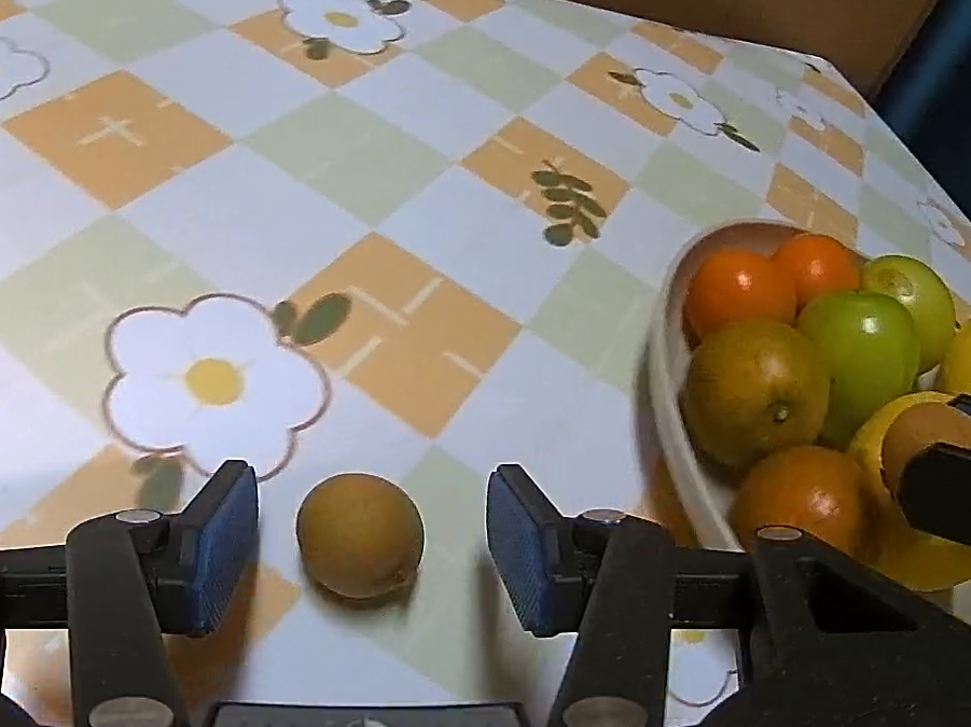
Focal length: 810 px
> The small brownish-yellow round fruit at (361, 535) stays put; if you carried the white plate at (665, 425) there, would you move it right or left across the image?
left
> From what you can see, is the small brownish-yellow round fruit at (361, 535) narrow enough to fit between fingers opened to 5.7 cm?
Yep
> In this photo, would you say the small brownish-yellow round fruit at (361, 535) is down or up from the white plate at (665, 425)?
down
